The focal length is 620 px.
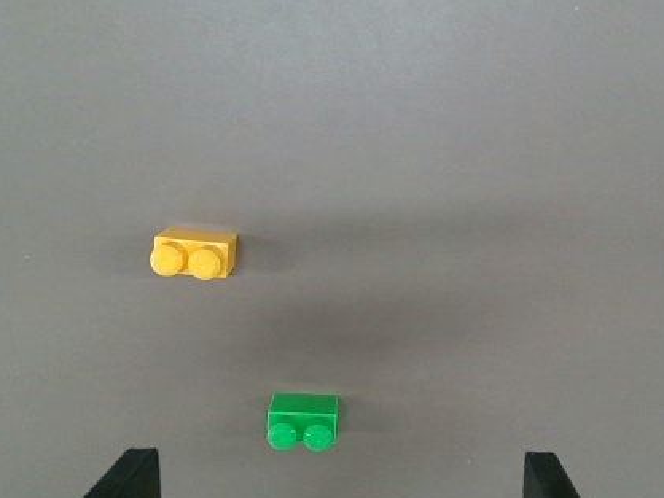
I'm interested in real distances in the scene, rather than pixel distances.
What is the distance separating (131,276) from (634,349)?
483 mm

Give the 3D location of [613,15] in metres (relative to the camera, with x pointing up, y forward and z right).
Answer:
(0.201, 0.505, 0.242)

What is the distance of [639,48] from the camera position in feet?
1.67

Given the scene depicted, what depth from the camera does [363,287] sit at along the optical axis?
576 millimetres

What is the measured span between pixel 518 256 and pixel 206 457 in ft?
1.19

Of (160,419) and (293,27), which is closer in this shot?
(293,27)

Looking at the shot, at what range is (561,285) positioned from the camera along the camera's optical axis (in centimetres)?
56.7

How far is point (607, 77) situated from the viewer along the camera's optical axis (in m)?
0.52

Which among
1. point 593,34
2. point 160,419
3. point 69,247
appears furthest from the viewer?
point 160,419

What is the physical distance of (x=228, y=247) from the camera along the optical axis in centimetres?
54.1

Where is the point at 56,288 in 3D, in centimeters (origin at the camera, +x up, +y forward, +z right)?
(-3.6, 58.8, -25.1)

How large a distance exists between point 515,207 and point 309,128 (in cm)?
19.8

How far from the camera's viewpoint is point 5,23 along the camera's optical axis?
53.0 centimetres

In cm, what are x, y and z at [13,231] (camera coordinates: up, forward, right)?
(1.6, 57.6, -28.4)

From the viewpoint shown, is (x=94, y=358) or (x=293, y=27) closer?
(x=293, y=27)

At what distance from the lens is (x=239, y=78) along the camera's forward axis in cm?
53.3

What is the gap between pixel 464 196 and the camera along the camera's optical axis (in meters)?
0.55

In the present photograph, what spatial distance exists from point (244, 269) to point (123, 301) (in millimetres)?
117

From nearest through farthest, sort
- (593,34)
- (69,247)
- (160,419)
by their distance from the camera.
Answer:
(593,34) < (69,247) < (160,419)

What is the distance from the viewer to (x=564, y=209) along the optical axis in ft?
1.80

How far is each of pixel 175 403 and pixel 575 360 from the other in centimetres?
39.0

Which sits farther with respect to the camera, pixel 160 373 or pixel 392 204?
pixel 160 373

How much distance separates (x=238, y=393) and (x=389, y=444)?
157mm
